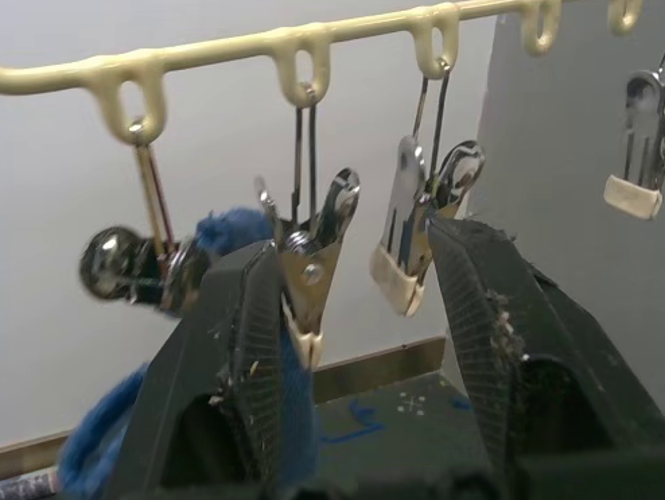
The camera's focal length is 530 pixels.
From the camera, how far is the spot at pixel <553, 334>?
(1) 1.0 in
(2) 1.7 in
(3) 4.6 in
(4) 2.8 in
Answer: (4)
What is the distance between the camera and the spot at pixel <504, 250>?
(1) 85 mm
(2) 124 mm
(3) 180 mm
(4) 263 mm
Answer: (1)
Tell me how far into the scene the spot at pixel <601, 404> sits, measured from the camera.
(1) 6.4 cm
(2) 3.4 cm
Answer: (1)
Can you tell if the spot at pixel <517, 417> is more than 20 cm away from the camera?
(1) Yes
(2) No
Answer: (2)
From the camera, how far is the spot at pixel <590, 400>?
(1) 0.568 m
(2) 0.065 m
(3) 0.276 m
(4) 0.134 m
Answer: (2)
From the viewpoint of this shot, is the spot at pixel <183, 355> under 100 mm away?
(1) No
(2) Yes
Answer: (2)
